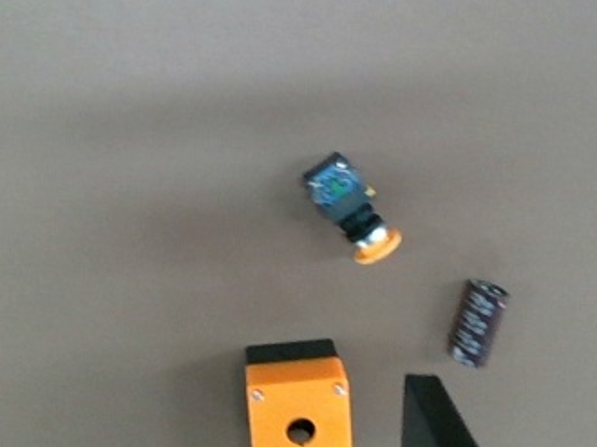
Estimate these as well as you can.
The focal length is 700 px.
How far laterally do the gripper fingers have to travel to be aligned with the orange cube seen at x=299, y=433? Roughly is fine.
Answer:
Looks like 5 centimeters right.
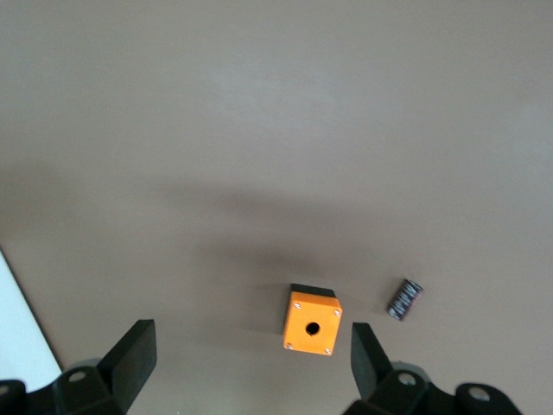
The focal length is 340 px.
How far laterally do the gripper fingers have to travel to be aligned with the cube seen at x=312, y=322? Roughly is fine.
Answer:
Looks like 6 centimeters right.
